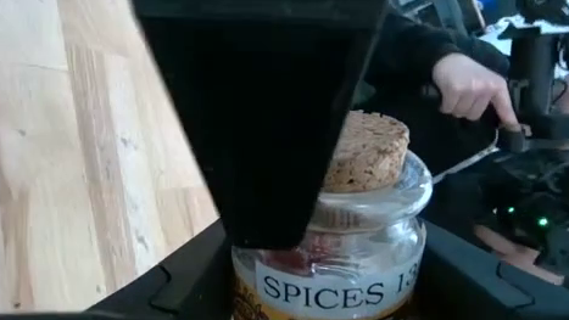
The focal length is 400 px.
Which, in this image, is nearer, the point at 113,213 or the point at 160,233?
the point at 113,213

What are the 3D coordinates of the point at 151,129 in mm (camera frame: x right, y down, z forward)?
(-96, -22, 281)

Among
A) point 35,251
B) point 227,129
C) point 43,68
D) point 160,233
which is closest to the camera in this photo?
point 227,129

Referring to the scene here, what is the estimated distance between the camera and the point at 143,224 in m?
0.252

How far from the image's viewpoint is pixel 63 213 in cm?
21.3

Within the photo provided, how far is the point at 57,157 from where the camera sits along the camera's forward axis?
219mm

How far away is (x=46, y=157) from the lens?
8.41 inches

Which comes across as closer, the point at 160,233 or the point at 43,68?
the point at 43,68

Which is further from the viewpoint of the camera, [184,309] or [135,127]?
[135,127]

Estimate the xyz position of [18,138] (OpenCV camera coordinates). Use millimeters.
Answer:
(-142, -12, 205)

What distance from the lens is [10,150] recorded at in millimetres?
200

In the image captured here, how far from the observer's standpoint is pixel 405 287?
7.4 centimetres

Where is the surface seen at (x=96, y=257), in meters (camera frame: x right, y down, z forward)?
(-0.106, 0.055, 0.220)

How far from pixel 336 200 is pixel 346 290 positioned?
16 millimetres

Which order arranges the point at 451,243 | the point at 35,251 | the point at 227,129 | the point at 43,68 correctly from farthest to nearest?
the point at 43,68 > the point at 35,251 > the point at 451,243 > the point at 227,129

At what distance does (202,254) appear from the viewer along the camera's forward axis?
7.9 cm

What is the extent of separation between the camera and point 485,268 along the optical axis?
7.2cm

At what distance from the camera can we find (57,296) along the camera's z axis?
0.648 feet

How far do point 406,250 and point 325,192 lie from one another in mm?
19

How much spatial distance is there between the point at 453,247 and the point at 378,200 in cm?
2.5

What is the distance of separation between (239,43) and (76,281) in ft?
0.684

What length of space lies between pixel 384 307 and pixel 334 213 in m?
0.021

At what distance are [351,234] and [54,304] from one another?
189mm
